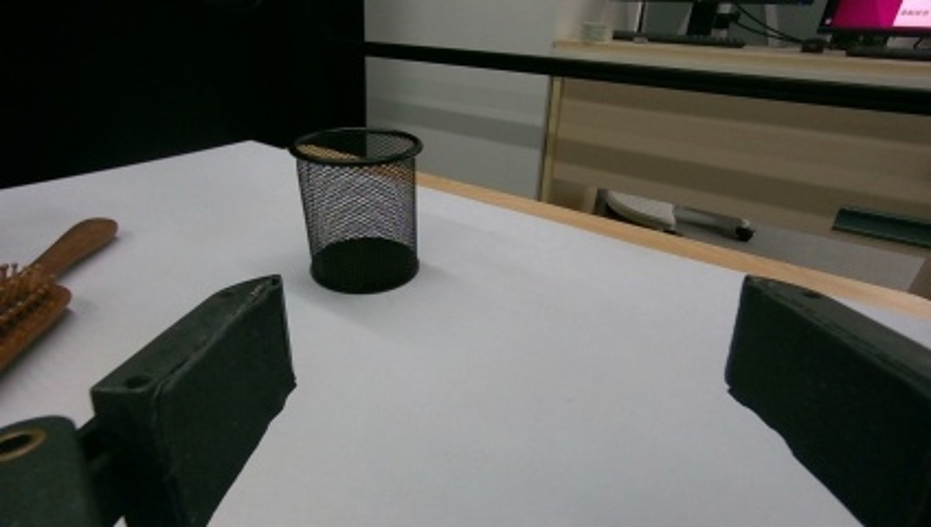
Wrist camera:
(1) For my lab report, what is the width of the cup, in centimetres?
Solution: The cup: about 7.5 cm.
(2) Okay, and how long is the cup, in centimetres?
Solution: I'd put the cup at 12.5 cm.
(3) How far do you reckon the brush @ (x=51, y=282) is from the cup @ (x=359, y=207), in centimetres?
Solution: ~19.6 cm
